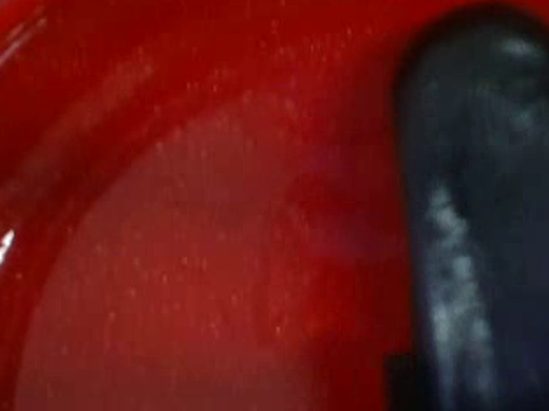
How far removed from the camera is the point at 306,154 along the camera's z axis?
0.22 meters

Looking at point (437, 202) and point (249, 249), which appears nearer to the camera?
point (437, 202)

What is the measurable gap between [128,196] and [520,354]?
0.304 feet

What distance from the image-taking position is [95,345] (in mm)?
225

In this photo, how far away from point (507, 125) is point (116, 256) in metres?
0.09

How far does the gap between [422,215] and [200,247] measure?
0.06m

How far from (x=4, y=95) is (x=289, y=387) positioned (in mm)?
80

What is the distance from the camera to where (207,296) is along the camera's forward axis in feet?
0.73

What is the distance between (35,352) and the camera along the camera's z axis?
226 millimetres

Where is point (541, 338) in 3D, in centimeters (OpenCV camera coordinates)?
(4.4, 2.2, 17.1)

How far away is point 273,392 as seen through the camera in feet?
0.72

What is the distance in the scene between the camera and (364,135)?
220 millimetres

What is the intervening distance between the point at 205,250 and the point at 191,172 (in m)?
0.02

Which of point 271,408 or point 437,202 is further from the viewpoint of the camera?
point 271,408

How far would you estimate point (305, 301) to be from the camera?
0.22 metres

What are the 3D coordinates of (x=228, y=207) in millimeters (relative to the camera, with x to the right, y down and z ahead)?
(-10, 0, 222)

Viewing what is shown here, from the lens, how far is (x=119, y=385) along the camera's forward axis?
0.734ft

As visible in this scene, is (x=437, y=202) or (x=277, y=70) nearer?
(x=437, y=202)

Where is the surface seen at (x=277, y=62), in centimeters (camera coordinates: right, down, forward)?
(0.1, -2.9, 22.1)

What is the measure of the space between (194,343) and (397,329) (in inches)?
1.68

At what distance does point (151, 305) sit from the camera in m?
0.22
